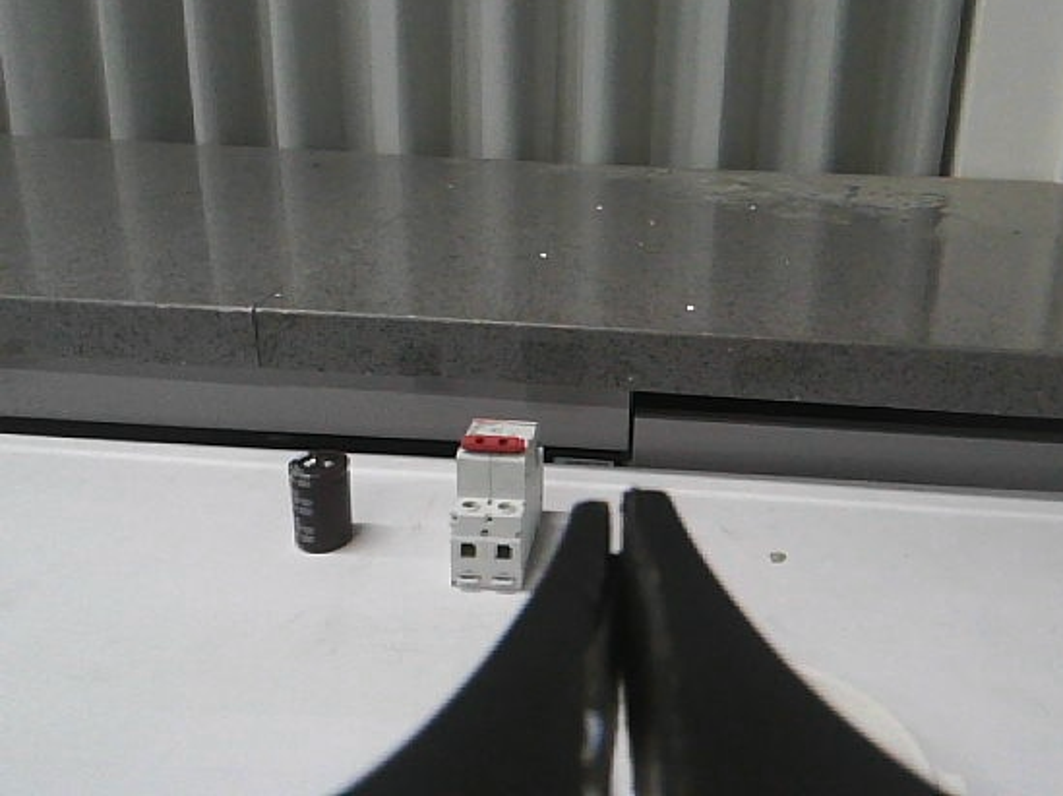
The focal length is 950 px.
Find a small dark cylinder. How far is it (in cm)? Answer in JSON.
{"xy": [316, 475], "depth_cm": 49.0}
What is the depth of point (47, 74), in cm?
112.2
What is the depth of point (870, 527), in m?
0.542
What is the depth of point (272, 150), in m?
1.111
